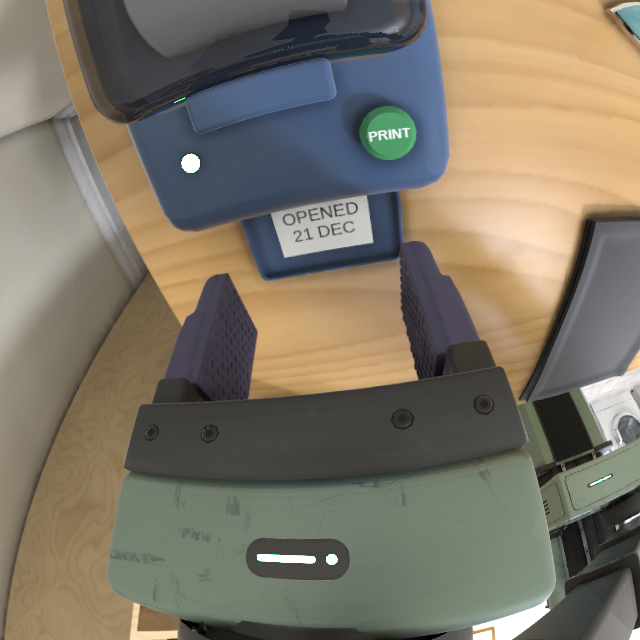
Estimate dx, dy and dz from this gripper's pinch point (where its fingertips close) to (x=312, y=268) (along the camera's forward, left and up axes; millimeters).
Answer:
(82, 5, 24)

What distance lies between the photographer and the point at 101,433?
0.515 metres

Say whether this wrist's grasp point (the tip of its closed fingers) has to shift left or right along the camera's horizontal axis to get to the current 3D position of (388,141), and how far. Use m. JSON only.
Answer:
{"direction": "right", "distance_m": 0.022}

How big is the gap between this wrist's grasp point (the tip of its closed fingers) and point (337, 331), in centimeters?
13.3

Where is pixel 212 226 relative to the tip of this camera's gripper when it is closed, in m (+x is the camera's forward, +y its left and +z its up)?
(-0.007, 0.046, 0.028)

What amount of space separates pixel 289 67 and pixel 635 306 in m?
0.397

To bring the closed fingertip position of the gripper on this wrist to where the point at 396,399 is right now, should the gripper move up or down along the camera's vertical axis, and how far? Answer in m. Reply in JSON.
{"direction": "down", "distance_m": 0.029}

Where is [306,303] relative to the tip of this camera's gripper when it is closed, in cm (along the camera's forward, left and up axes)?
(11.0, 1.0, 0.1)

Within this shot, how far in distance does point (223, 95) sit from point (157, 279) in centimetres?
19.2

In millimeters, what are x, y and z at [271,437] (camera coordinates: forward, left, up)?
(63, 10, -25)

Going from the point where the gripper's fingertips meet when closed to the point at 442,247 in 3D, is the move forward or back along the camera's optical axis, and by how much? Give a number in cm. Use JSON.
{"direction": "forward", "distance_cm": 7.4}

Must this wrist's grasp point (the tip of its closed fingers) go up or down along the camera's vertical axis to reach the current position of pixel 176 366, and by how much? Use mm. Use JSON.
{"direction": "down", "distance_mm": 26}

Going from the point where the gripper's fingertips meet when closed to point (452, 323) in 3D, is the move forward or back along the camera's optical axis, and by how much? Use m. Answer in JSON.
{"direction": "back", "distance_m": 0.049}

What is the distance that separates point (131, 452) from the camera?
65 millimetres

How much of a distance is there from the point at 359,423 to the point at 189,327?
70 mm

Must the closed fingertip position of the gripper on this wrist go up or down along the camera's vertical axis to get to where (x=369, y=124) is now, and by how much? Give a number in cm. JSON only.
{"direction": "up", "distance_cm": 5.0}

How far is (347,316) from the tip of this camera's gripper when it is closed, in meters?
0.121

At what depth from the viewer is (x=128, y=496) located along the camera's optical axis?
0.056 m

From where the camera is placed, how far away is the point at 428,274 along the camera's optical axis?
0.317ft

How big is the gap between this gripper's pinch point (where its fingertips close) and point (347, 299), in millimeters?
109
